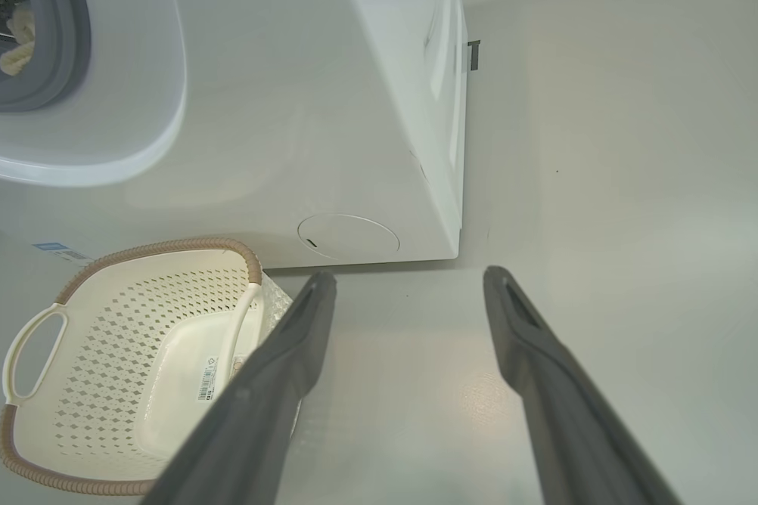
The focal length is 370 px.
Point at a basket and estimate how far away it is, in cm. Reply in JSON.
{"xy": [173, 305], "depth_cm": 44.9}
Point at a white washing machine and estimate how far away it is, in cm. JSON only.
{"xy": [227, 103], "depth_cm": 22.6}
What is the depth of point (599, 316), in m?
0.33
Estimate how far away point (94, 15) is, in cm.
20.7
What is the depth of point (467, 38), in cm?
58.4
